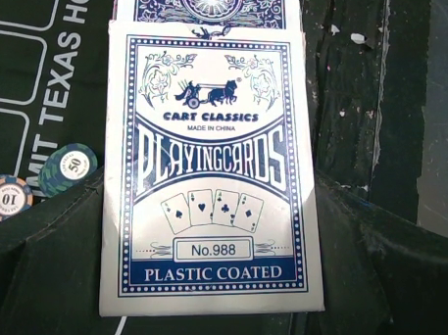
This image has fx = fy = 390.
The physical width of the card box at (209, 181) comes out to 6.1 cm.
